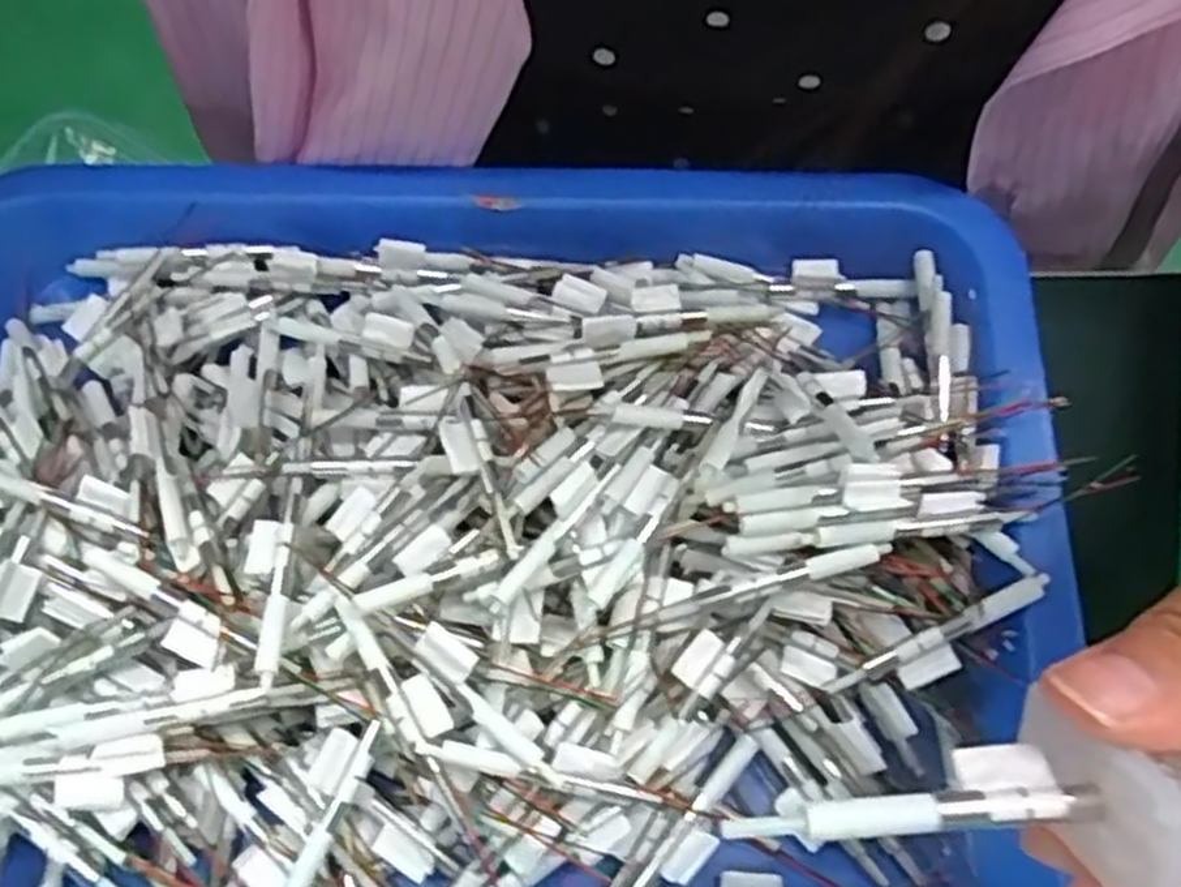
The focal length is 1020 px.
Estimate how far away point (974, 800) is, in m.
0.145
